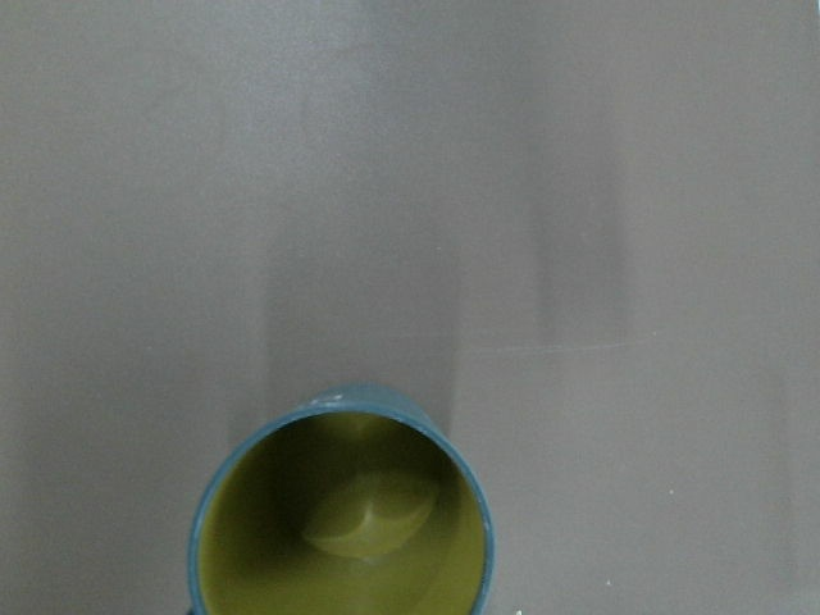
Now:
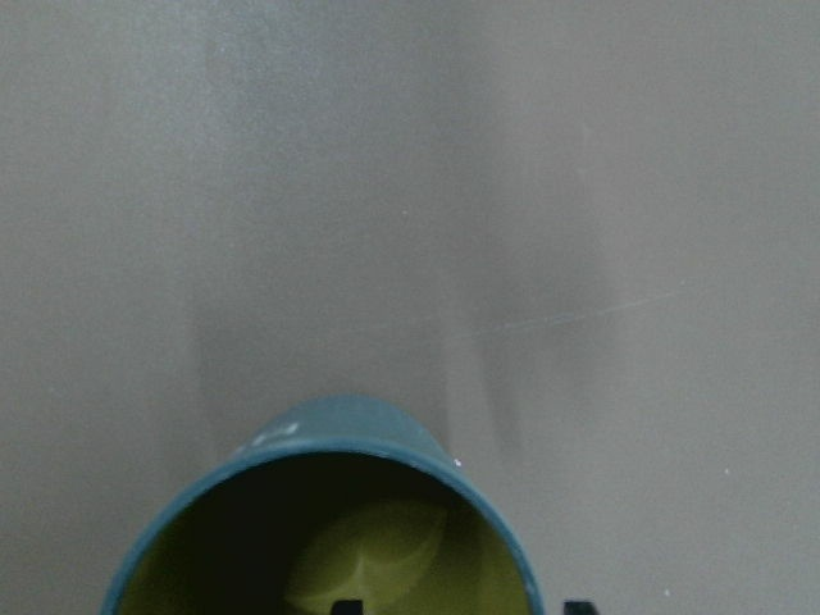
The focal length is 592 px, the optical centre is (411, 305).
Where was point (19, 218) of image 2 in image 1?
[144, 215]
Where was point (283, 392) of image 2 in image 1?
[325, 376]
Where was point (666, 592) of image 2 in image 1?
[608, 582]
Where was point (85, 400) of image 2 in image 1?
[174, 360]
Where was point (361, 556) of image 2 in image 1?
[368, 512]
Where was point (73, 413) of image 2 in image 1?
[164, 369]
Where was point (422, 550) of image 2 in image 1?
[416, 516]
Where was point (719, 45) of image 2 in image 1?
[712, 145]
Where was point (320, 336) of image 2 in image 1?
[360, 336]
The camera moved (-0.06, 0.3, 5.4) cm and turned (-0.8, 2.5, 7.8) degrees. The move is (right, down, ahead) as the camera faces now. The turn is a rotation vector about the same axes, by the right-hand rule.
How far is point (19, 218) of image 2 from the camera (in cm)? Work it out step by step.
Match in image 1: (144, 215)
Lens distortion: small
Without the rotation = (144, 215) rotated by (0.8, -2.5, -7.8) degrees = (101, 244)
Disparity in x = 101 − 19 = 82 px
Pixels from centre = 101 − 411 = -310 px
Depth = (focal length × move right − pixels from centre × move ahead) ÷ disparity = (592 × (-0.06) − (-310) × 5.4) ÷ 82 = (-35.52 − (-1674)) ÷ 82 = 1638.48 ÷ 82 = 20.0 cm
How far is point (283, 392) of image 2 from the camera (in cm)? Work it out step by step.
Match in image 1: (325, 376)
Lens distortion: small
Without the rotation = (325, 376) rotated by (0.8, -2.5, -7.8) degrees = (309, 381)
Disparity in x = 309 − 283 = 26 px
Pixels from centre = 309 − 411 = -102 px
Depth = (focal length × move right − pixels from centre × move ahead) ÷ disparity = (592 × (-0.06) − (-102) × 5.4) ÷ 26 = (-35.52 − (-550.8)) ÷ 26 = 515.28 ÷ 26 = 19.8 cm
